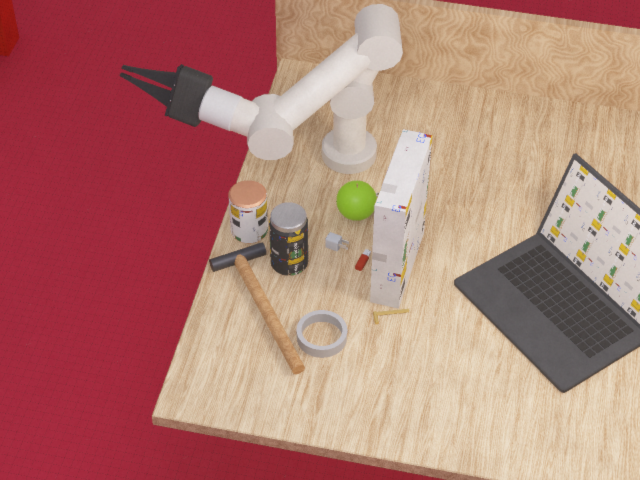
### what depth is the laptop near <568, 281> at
8.9 feet

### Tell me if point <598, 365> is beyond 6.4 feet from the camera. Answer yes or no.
Yes

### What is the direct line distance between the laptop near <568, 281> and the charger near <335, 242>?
1.5 feet

